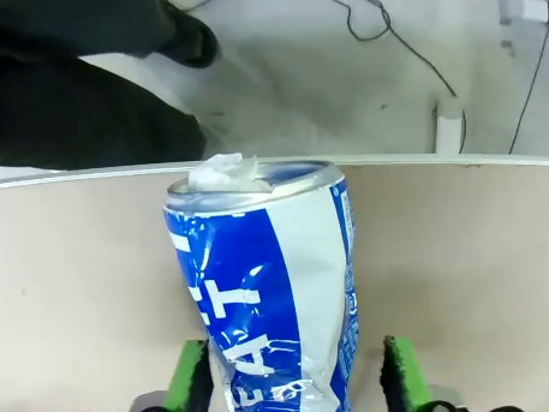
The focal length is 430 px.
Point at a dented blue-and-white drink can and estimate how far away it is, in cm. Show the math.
Pixel: (268, 335)
Opposite edges: (205, 329), (359, 322)
Apparent span = sqrt((359 - 205)**2 + (329 - 322)**2) = 154 px
Physical span ~ 4.4 cm
Distance = focal length * physical span / apparent span = 430 * 4.4 / 154 = 12.3 cm
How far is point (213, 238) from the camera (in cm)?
10.6
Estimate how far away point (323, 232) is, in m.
0.11
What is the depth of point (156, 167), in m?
0.15
